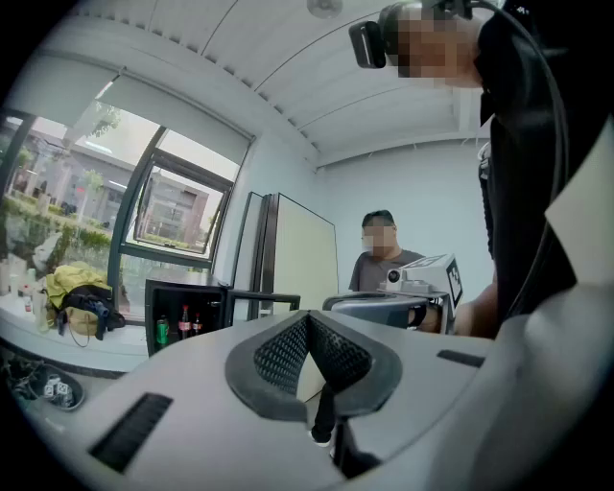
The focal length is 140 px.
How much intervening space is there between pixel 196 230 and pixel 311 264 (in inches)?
48.45

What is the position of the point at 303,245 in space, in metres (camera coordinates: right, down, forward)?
(-0.038, 0.013, 1.288)

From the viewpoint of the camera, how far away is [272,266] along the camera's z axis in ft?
3.277

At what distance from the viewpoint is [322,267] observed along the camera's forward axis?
1445 mm

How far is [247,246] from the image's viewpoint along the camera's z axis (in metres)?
1.211

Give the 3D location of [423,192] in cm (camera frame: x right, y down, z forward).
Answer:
(122.3, -54.4, 124.5)

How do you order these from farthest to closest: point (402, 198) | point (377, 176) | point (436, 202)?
point (377, 176) → point (402, 198) → point (436, 202)

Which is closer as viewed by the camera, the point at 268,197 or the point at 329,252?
the point at 268,197

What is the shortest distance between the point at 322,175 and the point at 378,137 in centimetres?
95.9

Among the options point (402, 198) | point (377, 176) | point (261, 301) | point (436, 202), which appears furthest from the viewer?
point (377, 176)

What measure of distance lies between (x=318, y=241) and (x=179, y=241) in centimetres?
141.6

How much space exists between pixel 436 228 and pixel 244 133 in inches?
91.51

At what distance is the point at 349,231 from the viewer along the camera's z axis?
5.542ft

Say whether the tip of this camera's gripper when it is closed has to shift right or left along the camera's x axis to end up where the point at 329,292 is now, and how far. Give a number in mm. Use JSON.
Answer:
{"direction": "right", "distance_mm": 218}

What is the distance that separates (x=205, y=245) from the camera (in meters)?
1.336

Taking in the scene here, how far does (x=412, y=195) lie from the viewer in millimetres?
1318

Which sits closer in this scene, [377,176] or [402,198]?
[402,198]

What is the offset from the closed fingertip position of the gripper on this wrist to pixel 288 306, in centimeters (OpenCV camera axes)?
(-12.0, 30.8, 67.8)

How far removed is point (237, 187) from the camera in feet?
4.456

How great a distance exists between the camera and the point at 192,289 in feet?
1.742

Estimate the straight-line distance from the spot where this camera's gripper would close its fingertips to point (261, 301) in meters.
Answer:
0.692

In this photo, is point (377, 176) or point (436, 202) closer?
point (436, 202)

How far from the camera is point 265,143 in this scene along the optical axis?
4.661ft

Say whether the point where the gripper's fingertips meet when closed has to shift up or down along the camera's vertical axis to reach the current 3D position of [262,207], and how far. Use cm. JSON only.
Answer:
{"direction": "up", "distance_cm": 39.3}

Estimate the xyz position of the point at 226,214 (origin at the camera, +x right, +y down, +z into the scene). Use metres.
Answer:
(-0.829, -0.301, 1.355)

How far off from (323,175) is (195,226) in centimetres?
186.6

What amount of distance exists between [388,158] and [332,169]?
0.815m
